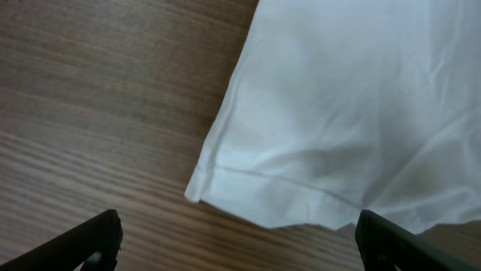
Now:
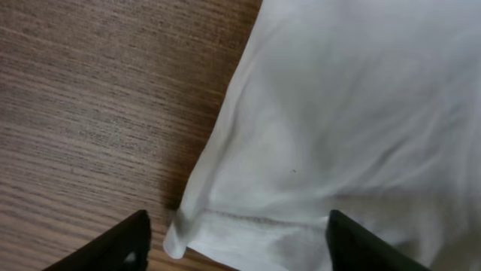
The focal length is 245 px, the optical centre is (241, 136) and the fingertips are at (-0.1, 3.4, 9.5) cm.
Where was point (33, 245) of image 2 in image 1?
[82, 204]
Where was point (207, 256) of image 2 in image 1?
[214, 206]
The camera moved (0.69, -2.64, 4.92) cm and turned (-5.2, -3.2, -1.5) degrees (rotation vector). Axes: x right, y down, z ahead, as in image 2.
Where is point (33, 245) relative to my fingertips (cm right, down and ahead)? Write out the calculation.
In image 1: (82, 204)
Lens distortion: small
Corrected for the turn = (82, 204) rotated by (5.2, 3.2, 1.5) degrees = (102, 175)
Parallax in y = 175 - 245 = -70 px
Pixels from centre = 175 - 136 = 39 px
Depth = (focal length * move down - pixels from centre * move ahead) / parallax = (245 * (-2.64) - 39 * 4.92) / (-70) = (-646.8 - 191.88) / (-70) = -838.68 / (-70) = 12.0 cm
Right of the camera = (x - centre x) * depth / focal length = (33 - 241) * 12.0 / 245 = -10.2 cm
Down from the camera = (y - centre y) * depth / focal length = (245 - 136) * 12.0 / 245 = 5.3 cm
Offset = (right, down, depth) - fingertips = (-10.2, 5.3, 12.0) - (-0.1, 3.4, 9.5) = (-10.1, 1.9, 2.5) cm
Between the fingers? no
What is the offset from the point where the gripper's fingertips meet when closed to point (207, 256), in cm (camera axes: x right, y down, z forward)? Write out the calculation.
In image 1: (214, 206)
Lens distortion: small
Corrected for the turn = (214, 206) rotated by (5.2, 3.2, 1.5) degrees = (227, 182)
Parallax in y = 182 - 256 = -74 px
Pixels from centre = 182 - 136 = 46 px
Depth = (focal length * move down - pixels from centre * move ahead) / parallax = (245 * (-2.64) - 46 * 4.92) / (-74) = (-646.8 - 226.32) / (-74) = -873.12 / (-74) = 11.8 cm
Right of the camera = (x - centre x) * depth / focal length = (207 - 241) * 11.8 / 245 = -1.6 cm
Down from the camera = (y - centre y) * depth / focal length = (256 - 136) * 11.8 / 245 = 5.8 cm
Offset = (right, down, depth) - fingertips = (-1.6, 5.8, 11.8) - (-0.1, 3.4, 9.5) = (-1.5, 2.4, 2.3) cm
Between the fingers? no
